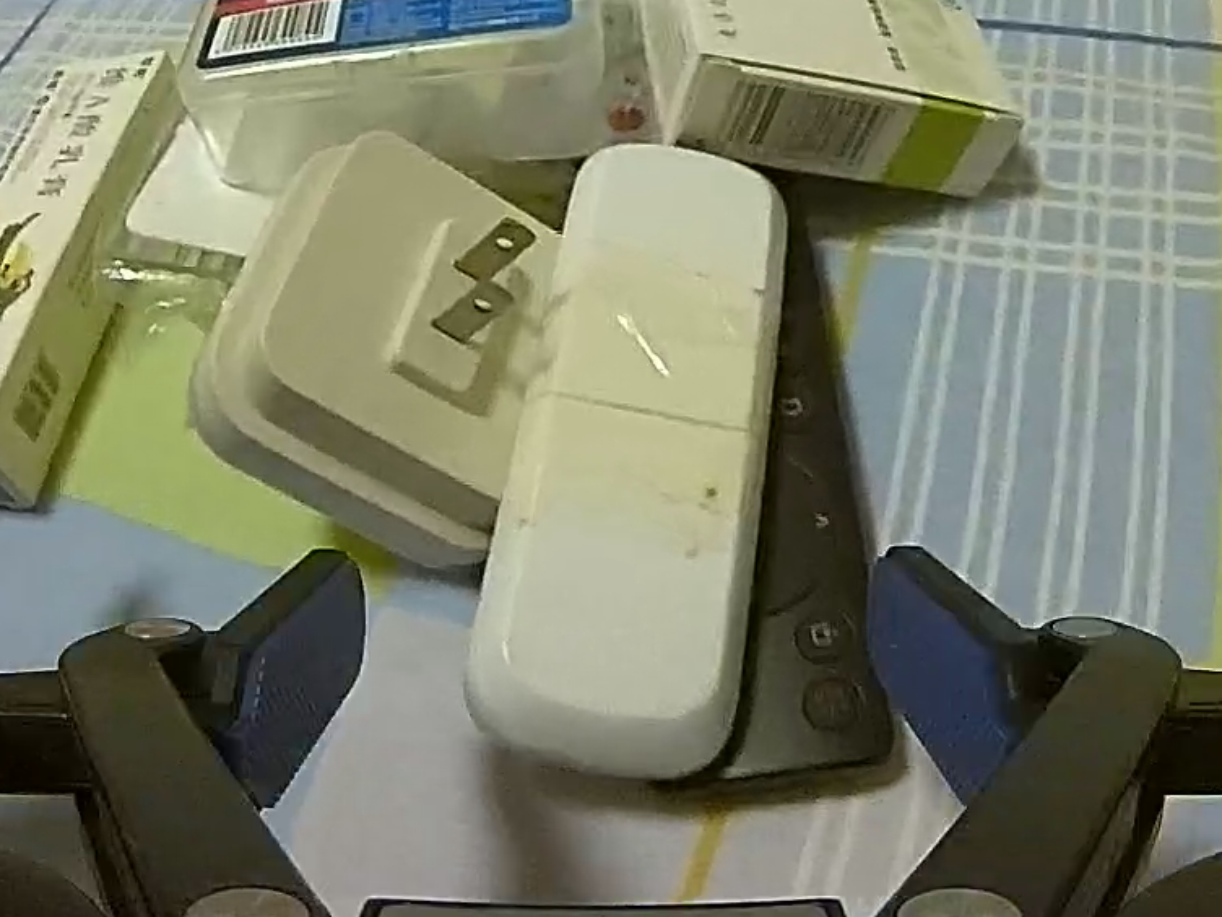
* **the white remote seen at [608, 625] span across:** 3.8 cm.
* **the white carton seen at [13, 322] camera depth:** 24.6 cm.
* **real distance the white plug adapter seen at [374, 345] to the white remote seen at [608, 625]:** 5.9 cm.
